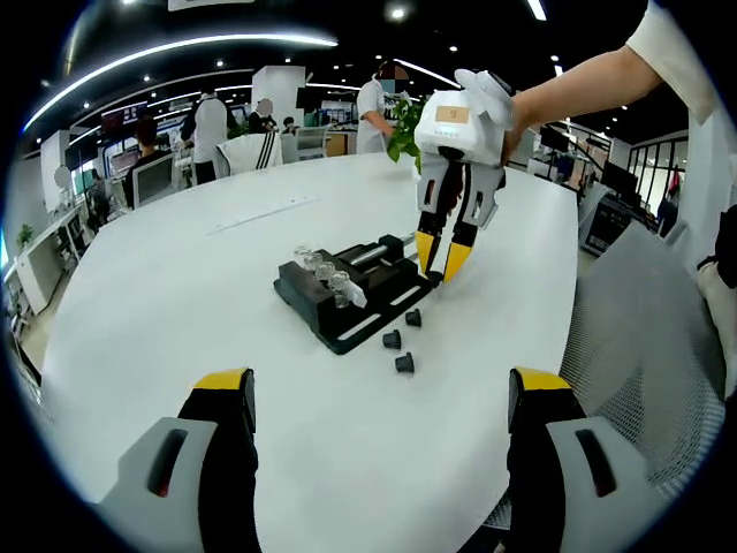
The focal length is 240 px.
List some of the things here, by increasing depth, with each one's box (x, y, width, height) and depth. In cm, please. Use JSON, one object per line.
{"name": "green potted plant", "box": [387, 99, 38, 74], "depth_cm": 69.9}
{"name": "gray mesh office chair", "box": [281, 134, 18, 31], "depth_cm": 106.6}
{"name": "white jacket", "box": [181, 94, 56, 70], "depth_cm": 139.6}
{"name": "gray mesh office chair", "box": [296, 126, 32, 34], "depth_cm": 260.3}
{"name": "black computer monitor", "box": [296, 86, 30, 27], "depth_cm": 304.7}
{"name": "black computer monitor", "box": [540, 126, 30, 26], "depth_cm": 335.8}

